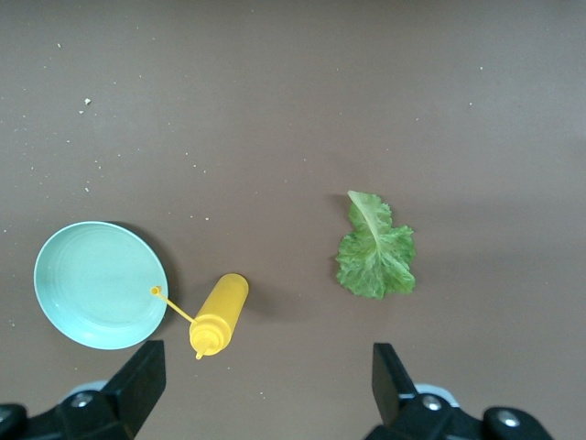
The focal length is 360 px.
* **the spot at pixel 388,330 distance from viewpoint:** 0.541 metres
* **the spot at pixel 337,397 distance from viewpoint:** 0.567 metres
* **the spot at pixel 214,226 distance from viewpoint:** 0.517 metres
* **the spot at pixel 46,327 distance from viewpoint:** 0.558 metres
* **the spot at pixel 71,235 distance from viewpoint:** 0.509 metres
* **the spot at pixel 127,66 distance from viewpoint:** 0.475 metres
